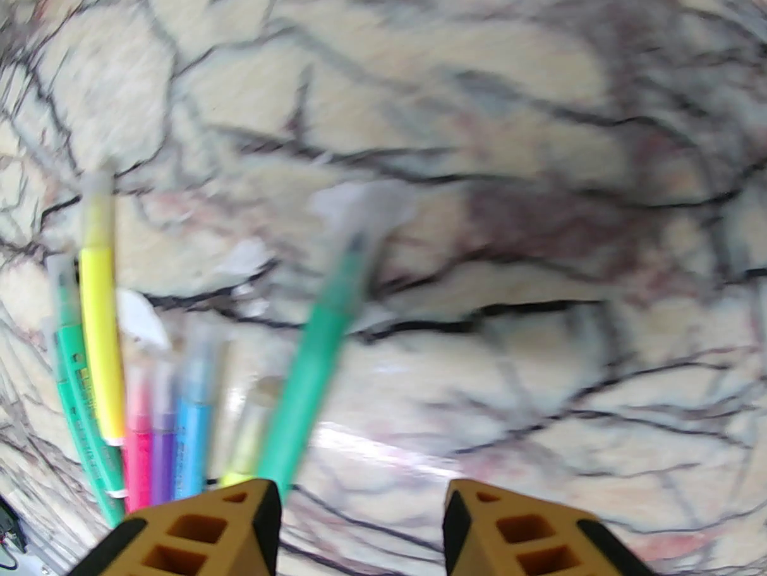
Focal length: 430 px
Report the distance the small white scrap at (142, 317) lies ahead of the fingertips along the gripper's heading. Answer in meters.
0.082 meters
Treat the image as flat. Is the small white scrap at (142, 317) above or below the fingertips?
Above
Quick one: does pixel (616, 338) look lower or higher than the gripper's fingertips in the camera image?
Higher
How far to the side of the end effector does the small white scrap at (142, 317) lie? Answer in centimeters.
Left: 10.2 centimeters
